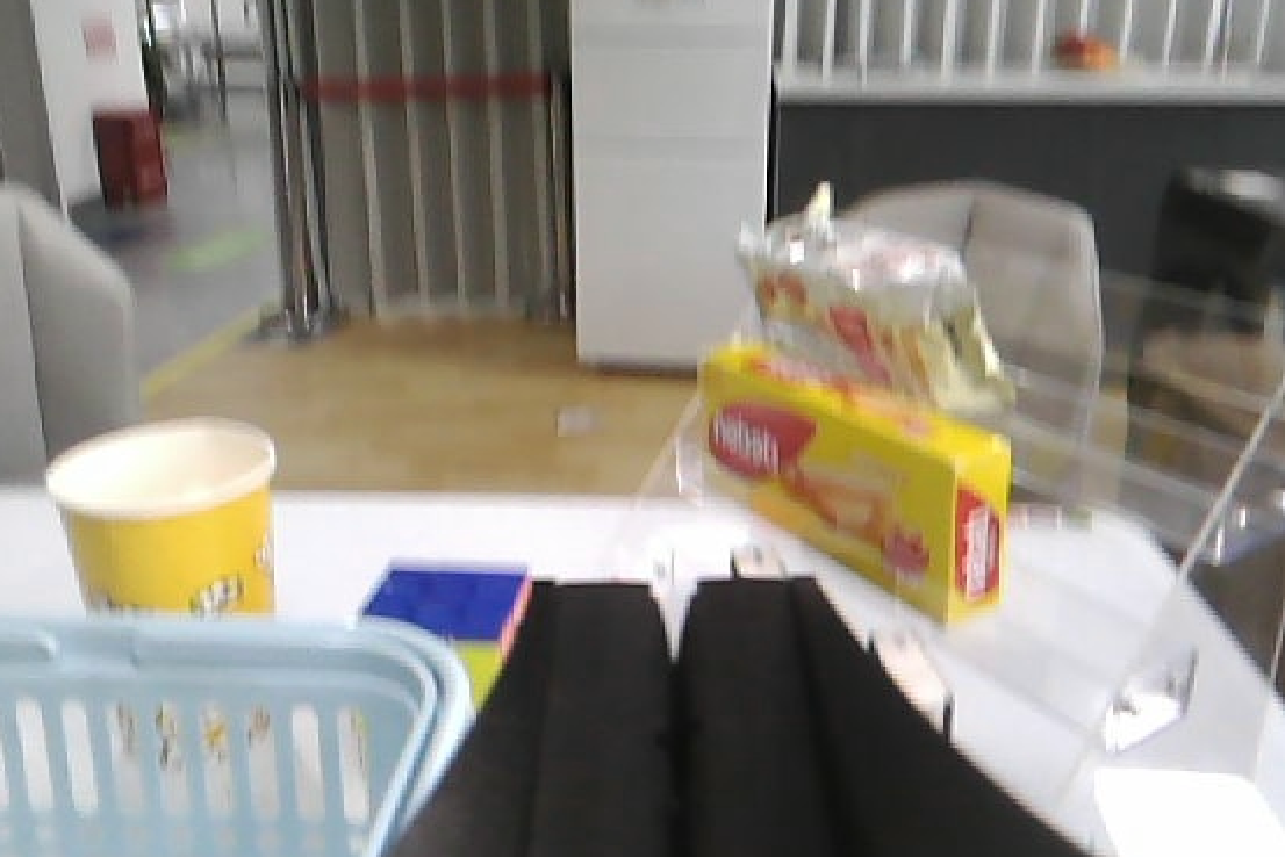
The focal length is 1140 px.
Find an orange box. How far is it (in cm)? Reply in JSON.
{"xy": [884, 484], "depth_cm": 54.4}
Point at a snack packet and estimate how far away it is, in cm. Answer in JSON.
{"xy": [863, 300], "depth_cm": 57.1}
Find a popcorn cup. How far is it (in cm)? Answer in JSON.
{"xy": [166, 509], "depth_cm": 59.8}
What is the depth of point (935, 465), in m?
0.514
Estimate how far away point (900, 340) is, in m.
0.566
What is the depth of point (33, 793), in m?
0.479
